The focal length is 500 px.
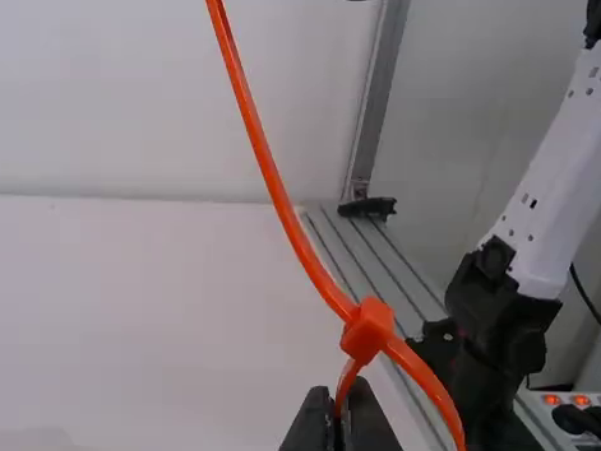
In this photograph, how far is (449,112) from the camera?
0.924 m

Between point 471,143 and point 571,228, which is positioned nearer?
point 571,228

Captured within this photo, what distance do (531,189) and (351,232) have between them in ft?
1.470

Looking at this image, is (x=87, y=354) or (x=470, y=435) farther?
(x=87, y=354)

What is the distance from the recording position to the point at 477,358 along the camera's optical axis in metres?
0.430

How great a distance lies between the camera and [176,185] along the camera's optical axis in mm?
878

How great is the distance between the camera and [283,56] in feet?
2.663

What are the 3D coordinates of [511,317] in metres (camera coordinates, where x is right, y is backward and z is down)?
(0.170, -0.391, 0.075)

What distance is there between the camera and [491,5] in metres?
0.833

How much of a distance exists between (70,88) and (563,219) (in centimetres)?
70.8

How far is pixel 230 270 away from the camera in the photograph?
71.4 centimetres

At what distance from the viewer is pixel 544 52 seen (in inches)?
35.48

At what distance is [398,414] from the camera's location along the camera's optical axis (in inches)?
19.93

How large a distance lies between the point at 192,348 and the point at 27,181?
46.2 centimetres

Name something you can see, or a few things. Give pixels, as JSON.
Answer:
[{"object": "strap", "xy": [253, 120]}]

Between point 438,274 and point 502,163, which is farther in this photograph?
point 438,274

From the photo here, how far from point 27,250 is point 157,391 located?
322mm

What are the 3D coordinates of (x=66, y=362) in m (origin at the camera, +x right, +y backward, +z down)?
(-0.234, -0.515, 0.138)
